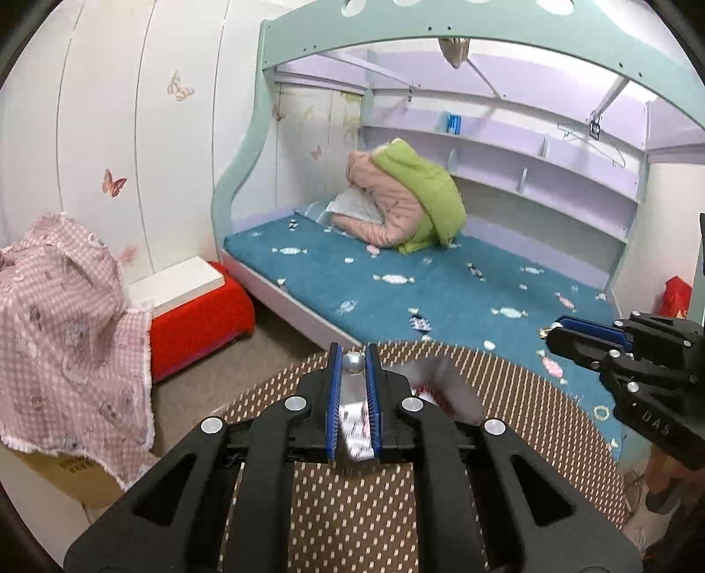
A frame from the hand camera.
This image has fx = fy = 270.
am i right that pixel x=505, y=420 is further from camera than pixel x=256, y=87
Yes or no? No.
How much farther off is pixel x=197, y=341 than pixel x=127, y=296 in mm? 222
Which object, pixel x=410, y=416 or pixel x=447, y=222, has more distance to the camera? pixel x=447, y=222
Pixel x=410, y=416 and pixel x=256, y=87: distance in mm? 1548
